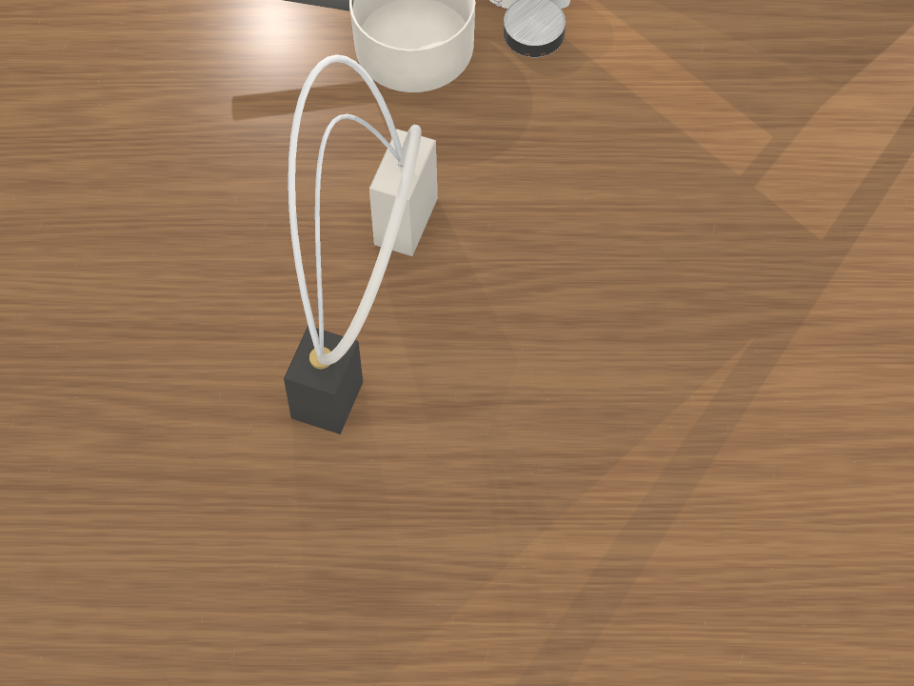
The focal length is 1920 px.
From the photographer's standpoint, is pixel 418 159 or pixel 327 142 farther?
pixel 327 142

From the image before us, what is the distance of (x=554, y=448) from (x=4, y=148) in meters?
0.86

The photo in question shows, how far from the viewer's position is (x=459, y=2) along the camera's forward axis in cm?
266.3

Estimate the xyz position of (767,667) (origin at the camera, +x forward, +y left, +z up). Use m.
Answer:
(2.220, -0.360, -0.375)

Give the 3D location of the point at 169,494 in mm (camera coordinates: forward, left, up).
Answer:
(2334, 349, -184)

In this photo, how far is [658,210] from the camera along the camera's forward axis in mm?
2528

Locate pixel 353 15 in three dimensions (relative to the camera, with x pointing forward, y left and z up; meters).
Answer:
(2.571, 0.138, 0.438)

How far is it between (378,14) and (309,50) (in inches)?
4.36

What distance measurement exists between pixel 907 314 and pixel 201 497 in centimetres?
92.1

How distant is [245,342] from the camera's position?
2437mm

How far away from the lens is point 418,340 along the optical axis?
95.88 inches

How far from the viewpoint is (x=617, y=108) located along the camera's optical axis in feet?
8.56

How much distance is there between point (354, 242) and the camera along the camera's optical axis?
8.229ft

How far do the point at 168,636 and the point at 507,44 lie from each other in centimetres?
95.3

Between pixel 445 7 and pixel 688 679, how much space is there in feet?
3.36

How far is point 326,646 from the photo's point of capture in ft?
7.34

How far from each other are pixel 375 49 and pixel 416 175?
0.26 m

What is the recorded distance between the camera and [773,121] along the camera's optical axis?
259.6 cm

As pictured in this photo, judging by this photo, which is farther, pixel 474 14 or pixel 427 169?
pixel 474 14

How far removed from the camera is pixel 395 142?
2.37m
